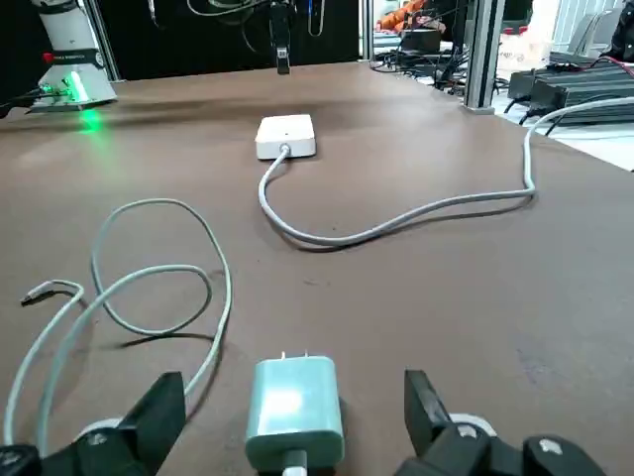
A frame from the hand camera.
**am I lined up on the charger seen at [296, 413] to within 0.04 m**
Yep.

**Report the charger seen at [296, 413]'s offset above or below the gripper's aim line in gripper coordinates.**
Down by 0.8 in.

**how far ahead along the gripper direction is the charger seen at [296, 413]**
Roughly 0.3 in.

